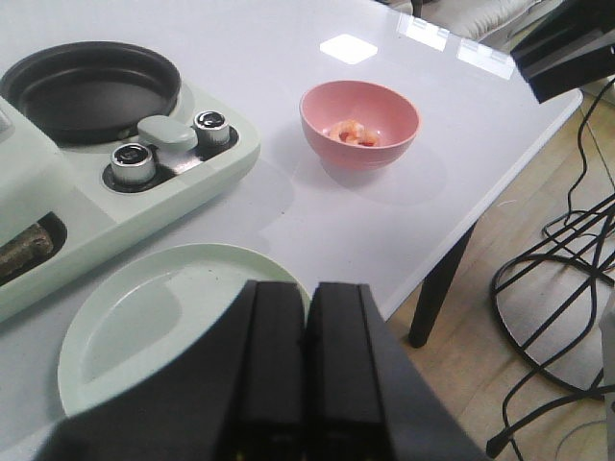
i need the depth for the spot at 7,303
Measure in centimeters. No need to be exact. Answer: Roughly 32 cm.
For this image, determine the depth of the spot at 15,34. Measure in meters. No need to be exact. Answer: About 0.67 m from the camera.
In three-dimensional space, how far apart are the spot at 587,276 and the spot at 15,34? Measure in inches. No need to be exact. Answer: It comes to 65 in.
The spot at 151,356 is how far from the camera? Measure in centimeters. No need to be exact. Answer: 35 cm or so.
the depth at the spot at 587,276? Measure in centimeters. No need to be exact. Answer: The spot at 587,276 sits about 155 cm away.
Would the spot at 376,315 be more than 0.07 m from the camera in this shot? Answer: Yes
